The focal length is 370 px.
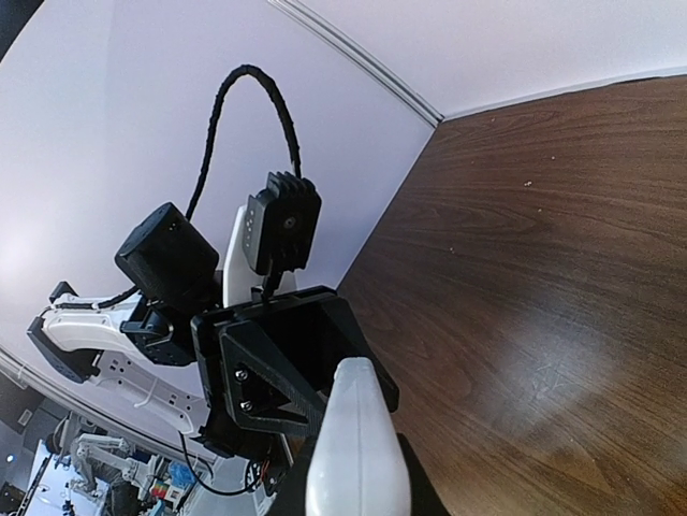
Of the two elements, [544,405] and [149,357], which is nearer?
[544,405]

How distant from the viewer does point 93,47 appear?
0.548m

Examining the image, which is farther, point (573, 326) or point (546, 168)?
point (546, 168)

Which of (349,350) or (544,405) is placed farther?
(544,405)

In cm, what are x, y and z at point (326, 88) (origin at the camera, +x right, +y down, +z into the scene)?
(-4.7, -36.1, 73.1)

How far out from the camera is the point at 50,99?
534 mm

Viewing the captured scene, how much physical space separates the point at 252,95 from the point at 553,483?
777 millimetres

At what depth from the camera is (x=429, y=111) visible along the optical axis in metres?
0.794

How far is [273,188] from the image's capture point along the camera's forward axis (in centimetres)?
18.0

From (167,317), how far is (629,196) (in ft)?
1.462

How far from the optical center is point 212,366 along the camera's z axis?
203 millimetres

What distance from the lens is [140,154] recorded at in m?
0.624

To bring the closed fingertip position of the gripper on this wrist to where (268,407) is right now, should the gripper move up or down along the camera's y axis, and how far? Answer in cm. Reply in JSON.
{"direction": "down", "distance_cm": 3.2}

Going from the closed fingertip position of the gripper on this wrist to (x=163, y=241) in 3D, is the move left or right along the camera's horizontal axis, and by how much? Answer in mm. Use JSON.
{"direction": "left", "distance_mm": 130}

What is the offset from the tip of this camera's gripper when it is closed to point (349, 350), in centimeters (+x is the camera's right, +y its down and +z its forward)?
(-0.1, -0.2, 10.6)

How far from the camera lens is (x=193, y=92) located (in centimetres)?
64.2

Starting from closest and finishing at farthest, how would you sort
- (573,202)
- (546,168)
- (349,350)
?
(349,350), (573,202), (546,168)

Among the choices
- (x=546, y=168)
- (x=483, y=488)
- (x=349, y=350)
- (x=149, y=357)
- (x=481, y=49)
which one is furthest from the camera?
(x=481, y=49)

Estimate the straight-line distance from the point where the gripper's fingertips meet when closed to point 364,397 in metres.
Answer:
0.017

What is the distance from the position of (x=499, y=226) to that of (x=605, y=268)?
17.3 cm

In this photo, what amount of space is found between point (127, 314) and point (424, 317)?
355 mm

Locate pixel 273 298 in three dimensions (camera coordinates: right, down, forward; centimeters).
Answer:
(-4.7, 2.6, 22.2)

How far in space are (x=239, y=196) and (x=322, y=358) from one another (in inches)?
21.85

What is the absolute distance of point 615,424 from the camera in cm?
20.0

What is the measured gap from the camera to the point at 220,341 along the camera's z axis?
18.3 centimetres

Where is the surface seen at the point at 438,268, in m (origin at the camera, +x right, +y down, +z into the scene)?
(0.125, 0.017, 0.498)

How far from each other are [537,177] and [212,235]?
588mm
